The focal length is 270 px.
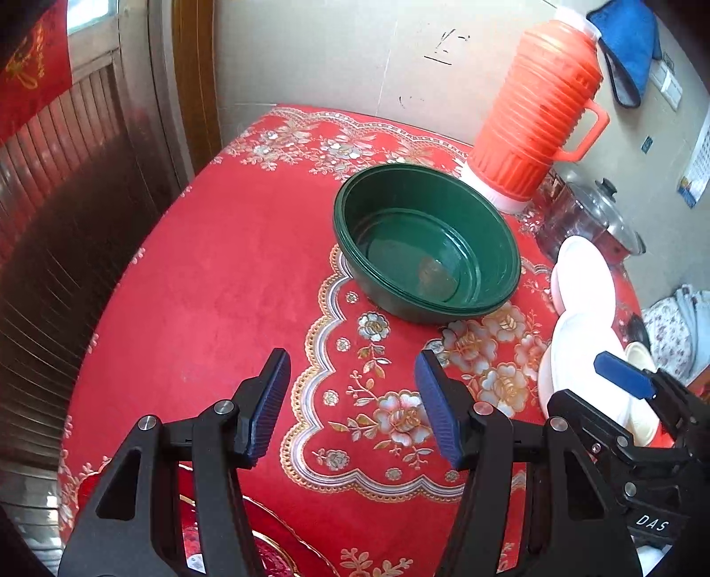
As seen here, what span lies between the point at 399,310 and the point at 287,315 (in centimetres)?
9.2

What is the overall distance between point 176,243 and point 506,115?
434 mm

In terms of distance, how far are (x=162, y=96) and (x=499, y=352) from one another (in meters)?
0.690

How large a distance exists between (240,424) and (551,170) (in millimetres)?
538

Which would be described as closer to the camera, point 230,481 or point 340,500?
point 230,481

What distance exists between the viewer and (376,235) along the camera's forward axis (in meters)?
0.283

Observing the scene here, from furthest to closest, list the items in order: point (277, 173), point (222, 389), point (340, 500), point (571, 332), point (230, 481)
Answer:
1. point (277, 173)
2. point (571, 332)
3. point (222, 389)
4. point (340, 500)
5. point (230, 481)

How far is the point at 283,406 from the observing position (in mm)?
186

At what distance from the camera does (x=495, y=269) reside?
24.1cm

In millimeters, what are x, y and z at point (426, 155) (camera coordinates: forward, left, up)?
(409, -126, 228)

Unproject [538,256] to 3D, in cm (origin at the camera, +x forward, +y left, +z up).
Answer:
(32.4, -26.7, 4.8)

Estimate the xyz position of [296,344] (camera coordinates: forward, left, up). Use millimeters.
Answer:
(212, 44, -43)

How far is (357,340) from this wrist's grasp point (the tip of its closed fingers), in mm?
91

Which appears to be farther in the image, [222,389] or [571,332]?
[571,332]

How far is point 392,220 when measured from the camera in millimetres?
295

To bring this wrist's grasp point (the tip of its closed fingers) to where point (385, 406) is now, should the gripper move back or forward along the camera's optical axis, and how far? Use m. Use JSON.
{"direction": "forward", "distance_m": 0.065}

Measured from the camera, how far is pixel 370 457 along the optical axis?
0.568 ft

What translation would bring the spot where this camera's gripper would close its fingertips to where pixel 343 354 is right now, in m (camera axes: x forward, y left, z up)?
(0.083, 0.006, -0.016)

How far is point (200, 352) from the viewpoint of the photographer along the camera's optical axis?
0.638 feet

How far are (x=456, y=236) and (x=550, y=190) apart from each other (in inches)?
11.54

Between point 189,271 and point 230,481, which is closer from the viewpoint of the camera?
point 230,481

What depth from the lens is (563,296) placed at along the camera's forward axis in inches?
9.23

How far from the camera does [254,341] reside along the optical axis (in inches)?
8.19

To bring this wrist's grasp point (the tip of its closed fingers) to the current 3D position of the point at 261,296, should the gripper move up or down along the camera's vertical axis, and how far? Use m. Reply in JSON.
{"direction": "up", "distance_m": 0.029}

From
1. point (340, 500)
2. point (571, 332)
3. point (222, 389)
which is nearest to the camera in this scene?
point (340, 500)

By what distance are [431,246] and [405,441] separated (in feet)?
0.659

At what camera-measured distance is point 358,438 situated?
180mm
